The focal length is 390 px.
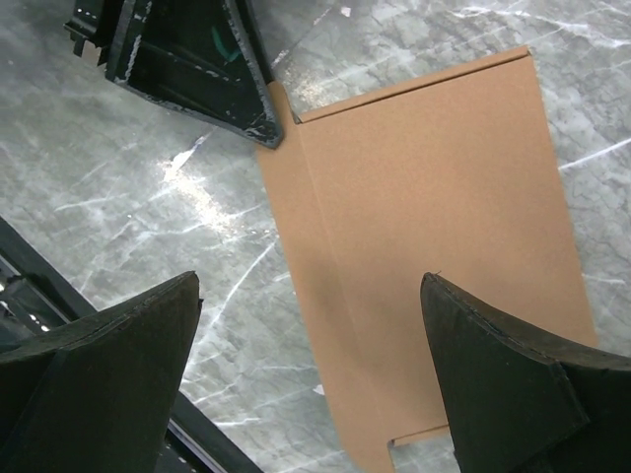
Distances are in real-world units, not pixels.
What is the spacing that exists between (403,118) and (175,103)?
11.9cm

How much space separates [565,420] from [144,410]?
3.86 inches

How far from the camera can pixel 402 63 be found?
0.783 feet

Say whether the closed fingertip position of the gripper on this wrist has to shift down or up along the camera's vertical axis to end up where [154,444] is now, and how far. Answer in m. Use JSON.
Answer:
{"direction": "down", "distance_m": 0.042}

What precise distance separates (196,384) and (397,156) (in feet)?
0.66

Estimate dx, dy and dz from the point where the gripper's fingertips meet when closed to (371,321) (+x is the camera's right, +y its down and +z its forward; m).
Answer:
(0.033, 0.032, 0.075)

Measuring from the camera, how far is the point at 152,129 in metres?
0.25

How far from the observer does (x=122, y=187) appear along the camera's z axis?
9.98 inches

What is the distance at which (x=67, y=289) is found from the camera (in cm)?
26.5

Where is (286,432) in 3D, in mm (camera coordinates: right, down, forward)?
(-25, 136, 266)

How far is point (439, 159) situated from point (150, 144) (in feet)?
0.59

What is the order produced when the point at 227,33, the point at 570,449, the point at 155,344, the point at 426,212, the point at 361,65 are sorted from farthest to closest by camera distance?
1. the point at 361,65
2. the point at 426,212
3. the point at 227,33
4. the point at 155,344
5. the point at 570,449

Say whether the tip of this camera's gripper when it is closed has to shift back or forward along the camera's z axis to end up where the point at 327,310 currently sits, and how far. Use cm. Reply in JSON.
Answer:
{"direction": "forward", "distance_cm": 7.7}

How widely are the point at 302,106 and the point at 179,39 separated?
85mm

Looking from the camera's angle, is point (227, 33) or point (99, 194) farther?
point (99, 194)

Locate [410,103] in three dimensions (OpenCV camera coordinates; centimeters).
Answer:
(4.8, -7.1, 21.1)

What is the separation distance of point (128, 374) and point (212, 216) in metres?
0.17

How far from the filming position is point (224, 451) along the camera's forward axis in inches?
10.65

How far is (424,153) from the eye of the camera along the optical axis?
213 millimetres

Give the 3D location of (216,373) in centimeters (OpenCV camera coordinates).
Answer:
(-7.3, 9.5, 26.4)

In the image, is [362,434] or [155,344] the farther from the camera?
[362,434]

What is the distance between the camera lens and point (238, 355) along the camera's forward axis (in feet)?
0.86

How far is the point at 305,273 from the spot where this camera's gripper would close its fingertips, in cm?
7.6

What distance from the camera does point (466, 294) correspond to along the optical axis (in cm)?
11.9

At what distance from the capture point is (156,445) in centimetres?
11.2

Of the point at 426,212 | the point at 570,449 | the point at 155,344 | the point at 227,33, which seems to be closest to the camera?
the point at 570,449

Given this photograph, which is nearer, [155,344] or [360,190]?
[155,344]
